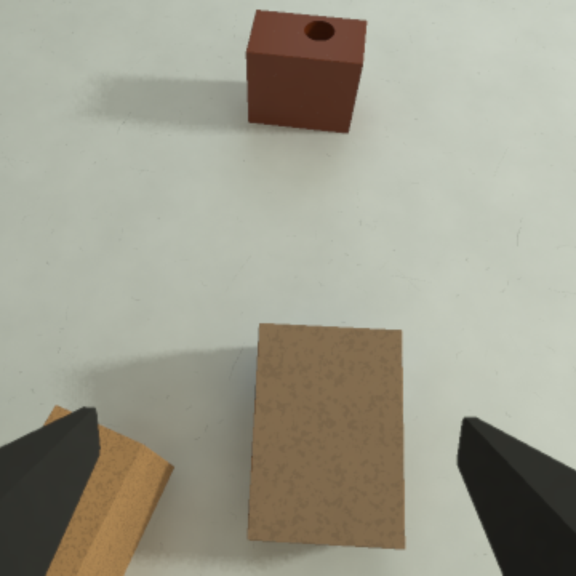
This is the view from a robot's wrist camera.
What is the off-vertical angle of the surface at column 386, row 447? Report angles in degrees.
78
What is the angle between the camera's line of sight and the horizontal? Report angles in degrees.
64
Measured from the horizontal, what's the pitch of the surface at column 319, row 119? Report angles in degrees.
90
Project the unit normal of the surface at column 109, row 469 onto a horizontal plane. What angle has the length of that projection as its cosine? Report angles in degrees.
90
